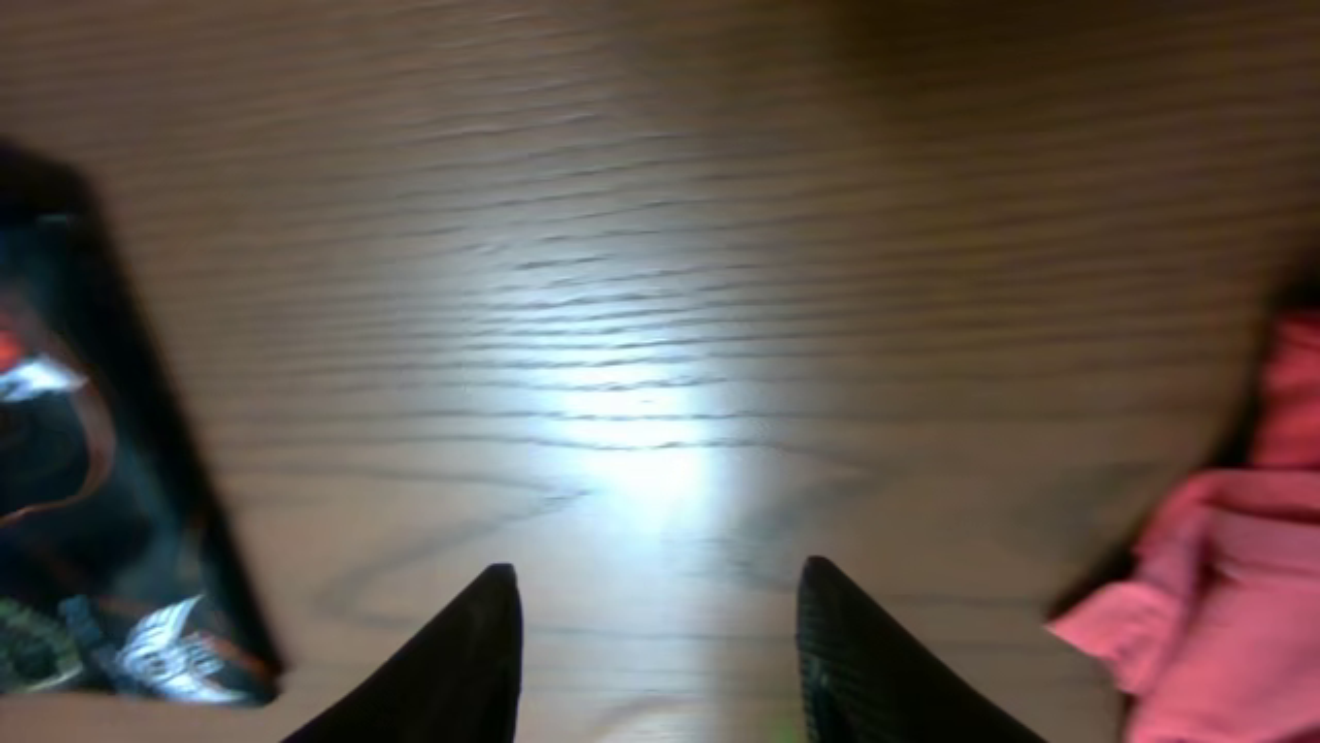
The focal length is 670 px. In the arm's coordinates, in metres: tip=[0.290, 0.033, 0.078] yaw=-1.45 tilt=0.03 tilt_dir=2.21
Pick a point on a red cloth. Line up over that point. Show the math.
Red cloth: pixel (1199, 630)
Where the gripper would land: (666, 349)
Gap right in the picture ≈ 0.152 m
Gap up in the picture ≈ -0.075 m
Picture right, in the arm's axes = (cos(yaw), sin(yaw)) = (cos(-1.45), sin(-1.45)) = (0.121, -0.993)
Picture up, in the arm's axes = (-sin(yaw), cos(yaw)) = (0.993, 0.121)
Move = gap right * picture right + gap up * picture up = 0.152 * (0.121, -0.993) + (-0.075) * (0.993, 0.121) = (-0.056, -0.160) m
Target = tip + move = (0.290, 0.033) + (-0.056, -0.160) = (0.234, -0.127) m
Length of the move = sqrt((-0.056)^2 + (-0.160)^2) = 0.170 m
Already lined up (within 0.02 m)? 0.170 >= 0.02, so no
